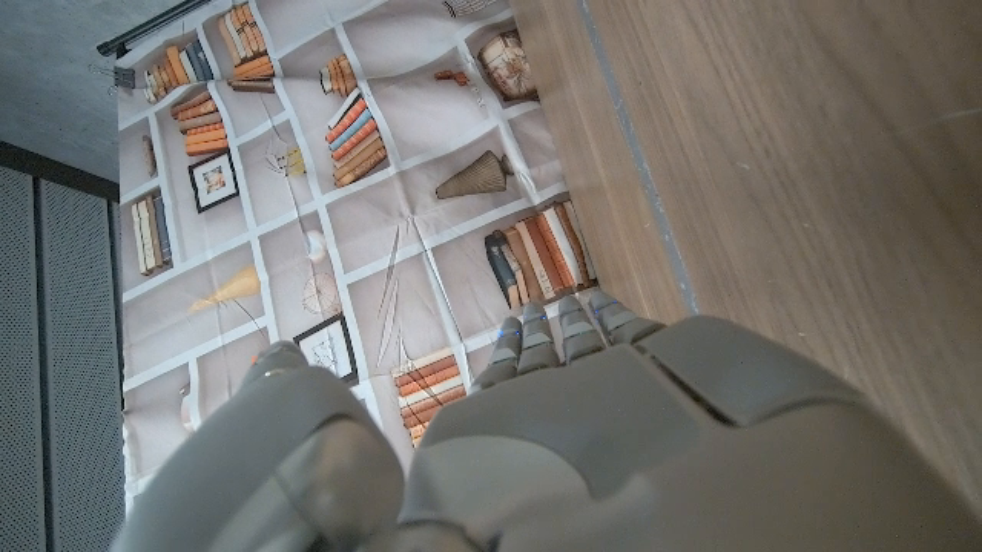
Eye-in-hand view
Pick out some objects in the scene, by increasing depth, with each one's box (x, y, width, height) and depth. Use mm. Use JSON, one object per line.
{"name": "bookshelf print backdrop", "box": [118, 0, 450, 500], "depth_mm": 661}
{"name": "black backdrop rod", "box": [97, 0, 113, 58], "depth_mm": 801}

